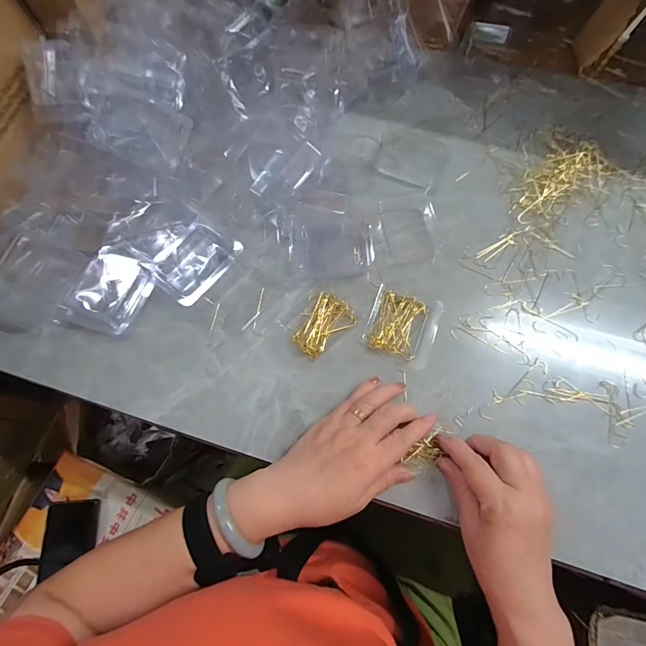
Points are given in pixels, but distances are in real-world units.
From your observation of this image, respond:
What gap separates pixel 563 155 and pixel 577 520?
40.7 cm

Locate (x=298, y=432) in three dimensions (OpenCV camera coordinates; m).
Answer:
(-0.024, 0.108, 0.356)

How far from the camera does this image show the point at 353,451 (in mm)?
311

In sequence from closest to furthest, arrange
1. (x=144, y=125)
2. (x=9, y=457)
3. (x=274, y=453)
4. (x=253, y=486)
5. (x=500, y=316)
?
(x=253, y=486) → (x=274, y=453) → (x=500, y=316) → (x=144, y=125) → (x=9, y=457)

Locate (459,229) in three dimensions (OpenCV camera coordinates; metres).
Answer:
(0.160, -0.110, 0.426)

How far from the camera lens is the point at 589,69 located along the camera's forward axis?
0.50m

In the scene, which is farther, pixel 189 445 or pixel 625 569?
pixel 189 445

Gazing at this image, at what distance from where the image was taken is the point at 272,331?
0.39m

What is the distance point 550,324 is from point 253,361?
0.32 meters

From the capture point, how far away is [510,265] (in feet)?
1.34

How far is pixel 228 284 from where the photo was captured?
16.25 inches

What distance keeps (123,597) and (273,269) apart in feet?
1.05

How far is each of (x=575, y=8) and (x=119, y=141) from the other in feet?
2.27

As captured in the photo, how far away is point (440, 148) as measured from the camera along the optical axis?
1.540 feet

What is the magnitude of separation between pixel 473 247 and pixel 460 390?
0.549 feet

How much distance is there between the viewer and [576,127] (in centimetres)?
47.7

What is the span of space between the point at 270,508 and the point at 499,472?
18.7 centimetres

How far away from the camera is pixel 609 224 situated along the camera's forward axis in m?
0.43

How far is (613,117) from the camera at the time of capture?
18.96 inches

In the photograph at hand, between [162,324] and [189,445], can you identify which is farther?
[189,445]

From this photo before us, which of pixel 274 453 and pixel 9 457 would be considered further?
pixel 9 457

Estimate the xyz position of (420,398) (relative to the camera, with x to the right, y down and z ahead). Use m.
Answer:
(0.097, 0.075, 0.361)

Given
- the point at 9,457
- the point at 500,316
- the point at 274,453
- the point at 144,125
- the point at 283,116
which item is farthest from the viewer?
the point at 9,457
